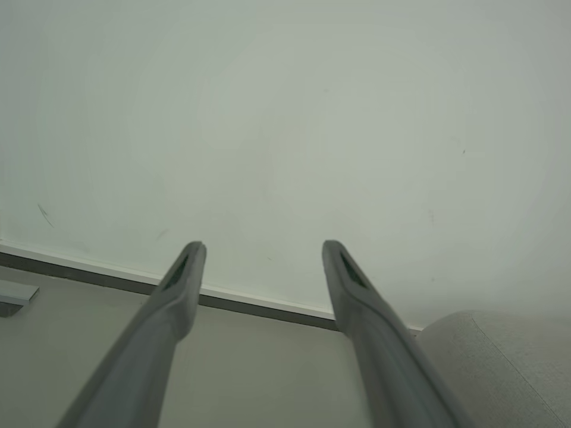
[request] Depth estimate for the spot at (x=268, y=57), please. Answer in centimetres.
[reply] About 55.4 cm from the camera.
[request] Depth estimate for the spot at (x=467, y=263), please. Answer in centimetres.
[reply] About 85.9 cm from the camera.
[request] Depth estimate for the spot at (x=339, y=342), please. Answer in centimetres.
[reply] About 86.7 cm from the camera.
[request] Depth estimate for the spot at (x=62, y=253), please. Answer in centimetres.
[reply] About 65.5 cm from the camera.
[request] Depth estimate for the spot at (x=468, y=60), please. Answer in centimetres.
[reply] About 61.5 cm from the camera.
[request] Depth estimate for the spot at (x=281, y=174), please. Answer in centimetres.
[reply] About 65.9 cm from the camera.
